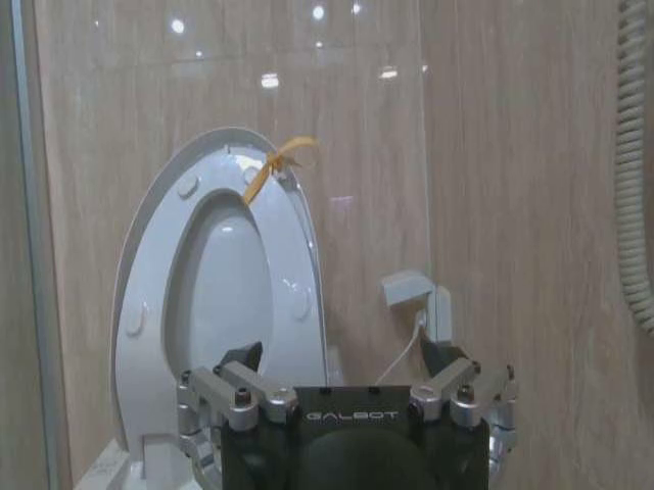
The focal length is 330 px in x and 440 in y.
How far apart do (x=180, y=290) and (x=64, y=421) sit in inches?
25.99

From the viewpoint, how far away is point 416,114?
0.962 m

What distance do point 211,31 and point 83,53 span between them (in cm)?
36.6

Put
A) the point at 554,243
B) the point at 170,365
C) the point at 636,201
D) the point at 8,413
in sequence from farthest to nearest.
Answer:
the point at 8,413 → the point at 170,365 → the point at 554,243 → the point at 636,201

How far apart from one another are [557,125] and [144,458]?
791mm

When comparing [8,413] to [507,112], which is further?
[8,413]

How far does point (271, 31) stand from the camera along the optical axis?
935 millimetres

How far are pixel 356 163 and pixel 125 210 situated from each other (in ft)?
2.219

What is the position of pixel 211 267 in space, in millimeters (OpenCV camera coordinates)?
(-240, 30, 670)

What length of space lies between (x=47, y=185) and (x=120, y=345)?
0.628 m

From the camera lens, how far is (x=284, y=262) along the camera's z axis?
24.05 inches

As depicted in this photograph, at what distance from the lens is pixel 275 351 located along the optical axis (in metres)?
0.582

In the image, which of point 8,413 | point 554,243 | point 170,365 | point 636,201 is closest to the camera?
point 636,201

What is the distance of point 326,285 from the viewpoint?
0.972 m

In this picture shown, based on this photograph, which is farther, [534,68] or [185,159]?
[185,159]

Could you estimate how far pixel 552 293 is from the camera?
44.3 centimetres

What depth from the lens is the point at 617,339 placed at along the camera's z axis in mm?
346

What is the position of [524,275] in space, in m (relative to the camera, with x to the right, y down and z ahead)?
(0.299, 0.031, 0.504)

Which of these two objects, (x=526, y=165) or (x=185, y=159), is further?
(x=185, y=159)

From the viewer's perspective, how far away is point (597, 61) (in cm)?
36.2

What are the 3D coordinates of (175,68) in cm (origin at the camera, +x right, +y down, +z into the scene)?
(-43.7, -38.0, 93.5)

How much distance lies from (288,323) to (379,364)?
0.471 metres

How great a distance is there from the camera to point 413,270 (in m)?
0.980
